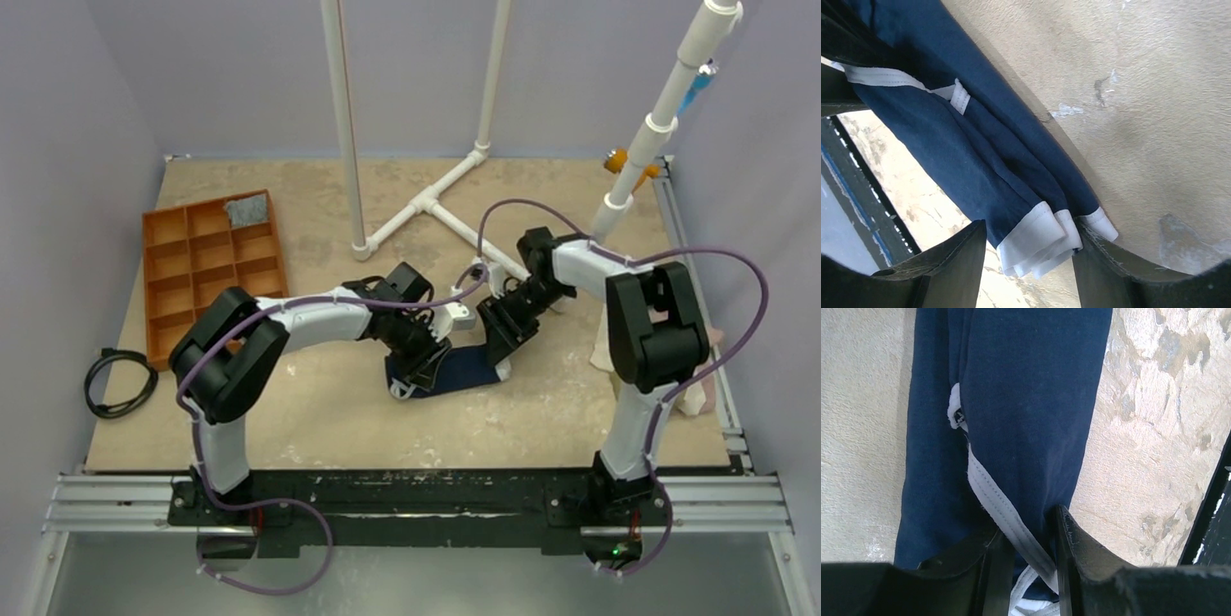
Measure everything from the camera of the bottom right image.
Does the extended centerline of the gripper come within 5 centimetres of the underwear at column 1030, row 385? Write 1 for yes and 0 for no.
0
Does the TCP fall short of the underwear at column 1030, row 385 after 3 centimetres along its heading? Write 1 for yes and 0 for no.
0
